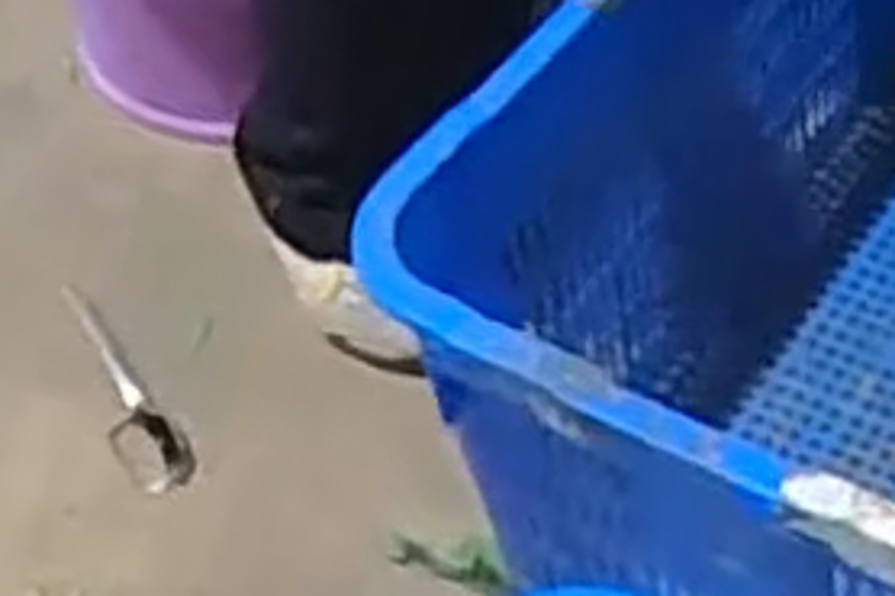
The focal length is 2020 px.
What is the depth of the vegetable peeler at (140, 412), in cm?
125.3
